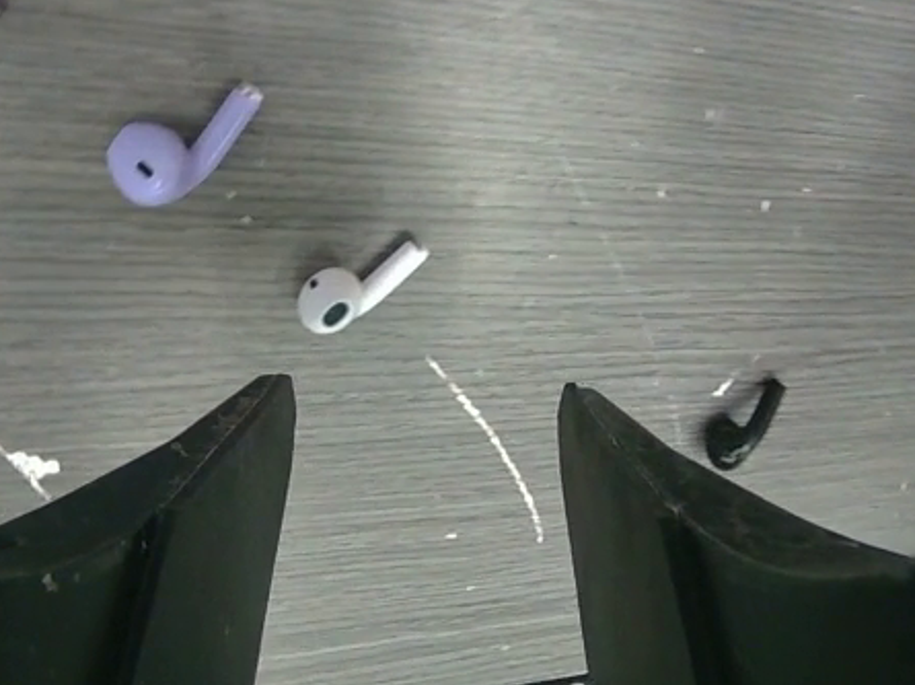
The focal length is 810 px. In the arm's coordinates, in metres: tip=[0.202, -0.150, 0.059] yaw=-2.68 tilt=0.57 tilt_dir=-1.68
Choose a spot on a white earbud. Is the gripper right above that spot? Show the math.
White earbud: at (336, 297)
Where the gripper would land: (362, 307)
Offset right in the picture ≈ -0.005 m
Offset up in the picture ≈ 0.003 m
Picture right, in the arm's axes = (cos(yaw), sin(yaw)) = (cos(-2.68), sin(-2.68)) = (-0.895, -0.445)
Picture up, in the arm's axes = (-sin(yaw), cos(yaw)) = (0.445, -0.895)
Move = offset right × picture right + offset up × picture up = -0.005 × (-0.895, -0.445) + 0.003 × (0.445, -0.895) = (0.006, 0.000) m
New position = tip + move = (0.202, -0.150) + (0.006, 0.000) = (0.208, -0.150) m
Length of the move = √(0.006² + 0.000²) = 0.006 m
Lined up (within 0.02 m)? 0.006 < 0.02, so yes
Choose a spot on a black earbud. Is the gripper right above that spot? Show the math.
Black earbud: at (728, 441)
Where the gripper would land: (362, 307)
Offset right in the picture ≈ 0.111 m
Offset up in the picture ≈ -0.057 m
Picture right, in the arm's axes = (cos(yaw), sin(yaw)) = (cos(-2.68), sin(-2.68)) = (-0.895, -0.445)
Picture up, in the arm's axes = (-sin(yaw), cos(yaw)) = (0.445, -0.895)
Move = offset right × picture right + offset up × picture up = 0.111 × (-0.895, -0.445) + (-0.057) × (0.445, -0.895) = (-0.125, 0.002) m
New position = tip + move = (0.202, -0.150) + (-0.125, 0.002) = (0.077, -0.148) m
Length of the move = √((-0.125)² + 0.002²) = 0.125 m
Lined up (within 0.02 m)? 0.125 ≥ 0.02, so no
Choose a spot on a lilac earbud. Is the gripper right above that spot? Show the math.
Lilac earbud: at (157, 169)
Where the gripper would land: (362, 307)
Offset right in the picture ≈ -0.041 m
Offset up in the picture ≈ 0.036 m
Picture right, in the arm's axes = (cos(yaw), sin(yaw)) = (cos(-2.68), sin(-2.68)) = (-0.895, -0.445)
Picture up, in the arm's axes = (-sin(yaw), cos(yaw)) = (0.445, -0.895)
Move = offset right × picture right + offset up × picture up = -0.041 × (-0.895, -0.445) + 0.036 × (0.445, -0.895) = (0.053, -0.014) m
New position = tip + move = (0.202, -0.150) + (0.053, -0.014) = (0.255, -0.164) m
Length of the move = √(0.053² + (-0.014)²) = 0.055 m
Lined up (within 0.02 m)? 0.055 ≥ 0.02, so no
